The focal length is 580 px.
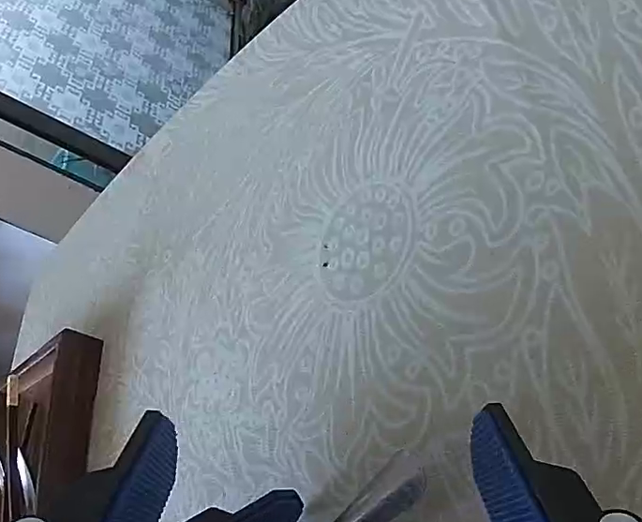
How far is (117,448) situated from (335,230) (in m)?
0.18

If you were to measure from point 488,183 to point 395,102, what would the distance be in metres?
0.07

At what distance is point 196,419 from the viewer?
24.1cm

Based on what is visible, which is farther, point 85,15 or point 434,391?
point 85,15

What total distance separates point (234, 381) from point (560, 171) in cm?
14.9

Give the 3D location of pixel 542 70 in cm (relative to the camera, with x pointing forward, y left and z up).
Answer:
(16.9, -7.1, 6.2)

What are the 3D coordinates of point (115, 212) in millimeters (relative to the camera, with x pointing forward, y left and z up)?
(426, 159, 38)

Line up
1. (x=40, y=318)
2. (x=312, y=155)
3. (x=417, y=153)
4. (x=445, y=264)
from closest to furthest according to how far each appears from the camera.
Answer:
(x=445, y=264), (x=417, y=153), (x=312, y=155), (x=40, y=318)

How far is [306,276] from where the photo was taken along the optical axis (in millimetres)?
220

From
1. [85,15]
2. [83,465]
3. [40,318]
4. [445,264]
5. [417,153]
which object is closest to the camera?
[445,264]

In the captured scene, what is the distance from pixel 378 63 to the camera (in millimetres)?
237

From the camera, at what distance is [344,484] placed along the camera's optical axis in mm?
168

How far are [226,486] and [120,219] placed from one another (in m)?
0.26

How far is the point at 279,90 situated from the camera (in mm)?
294

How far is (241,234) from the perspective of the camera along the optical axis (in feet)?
0.88

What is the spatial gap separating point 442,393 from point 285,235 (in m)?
0.11

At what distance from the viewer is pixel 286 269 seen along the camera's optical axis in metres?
0.23

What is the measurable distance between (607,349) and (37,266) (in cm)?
89.2

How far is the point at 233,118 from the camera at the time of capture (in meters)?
0.32

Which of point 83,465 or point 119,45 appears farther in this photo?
point 119,45

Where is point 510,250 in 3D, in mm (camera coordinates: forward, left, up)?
(156, -53, 3)

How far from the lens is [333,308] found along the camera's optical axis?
0.20 metres

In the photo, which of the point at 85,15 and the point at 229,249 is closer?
the point at 229,249
